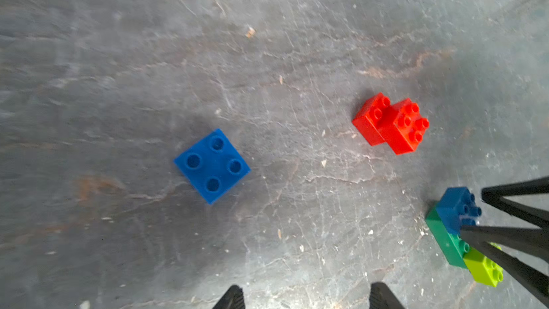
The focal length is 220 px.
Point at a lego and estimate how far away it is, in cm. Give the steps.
Pixel: (213, 165)
Edge pixels: (190, 183), (234, 148)
Size in the image = sqrt((234 - 190)^2 + (183 - 148)^2) = 56 px
Actual size: about 3.2 cm
Depth = focal length * actual size / size in the image = 220 * 3.2 / 56 = 12.6 cm
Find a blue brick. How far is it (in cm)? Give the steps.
Pixel: (457, 208)
Edge pixels: (440, 218), (474, 199)
Size in the image = sqrt((474 - 440)^2 + (218 - 199)^2) = 39 px
Actual size: about 3.8 cm
Depth = focal length * actual size / size in the image = 220 * 3.8 / 39 = 21.4 cm
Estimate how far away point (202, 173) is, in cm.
13.0
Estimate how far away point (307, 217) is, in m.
0.18
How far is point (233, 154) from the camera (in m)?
0.14
